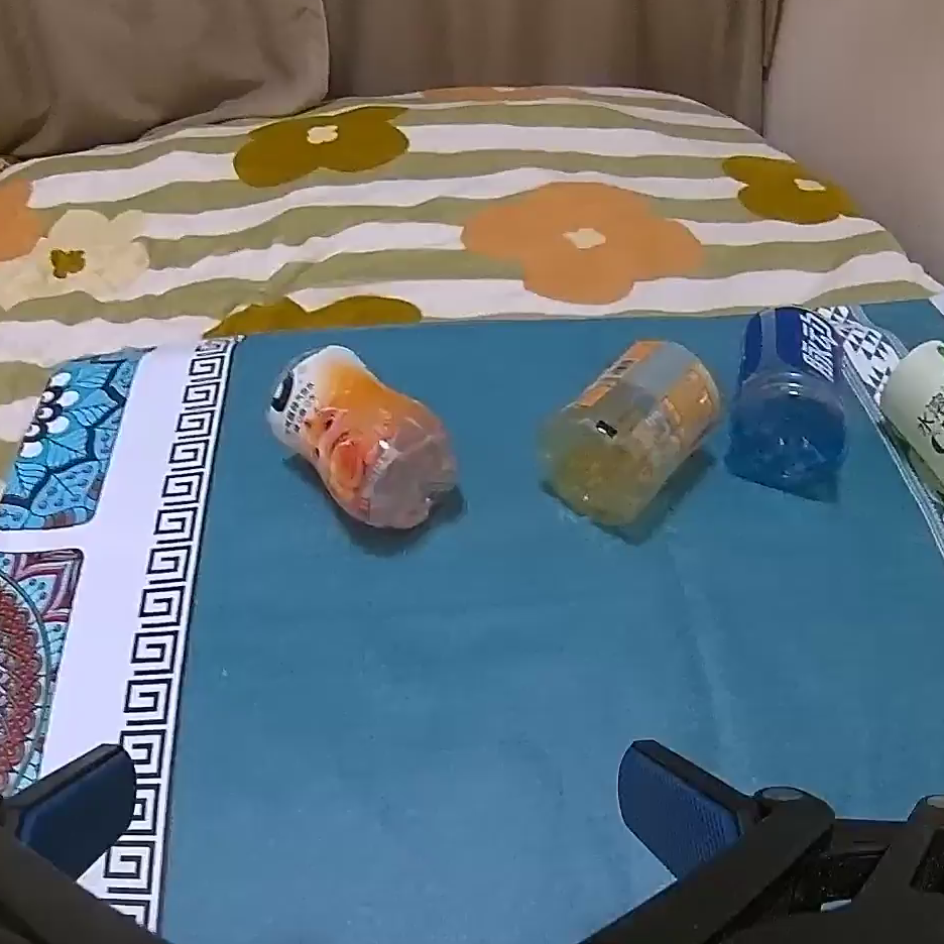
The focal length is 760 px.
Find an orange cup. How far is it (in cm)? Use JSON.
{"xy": [366, 444], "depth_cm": 31.9}
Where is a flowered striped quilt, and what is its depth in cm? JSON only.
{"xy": [391, 182], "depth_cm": 91.6}
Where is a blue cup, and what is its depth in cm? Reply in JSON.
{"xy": [790, 399], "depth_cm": 31.4}
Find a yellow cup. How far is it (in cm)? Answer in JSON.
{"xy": [633, 430], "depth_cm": 30.7}
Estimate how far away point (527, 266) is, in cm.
79.2
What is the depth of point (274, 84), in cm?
112.0
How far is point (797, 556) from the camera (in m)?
0.329
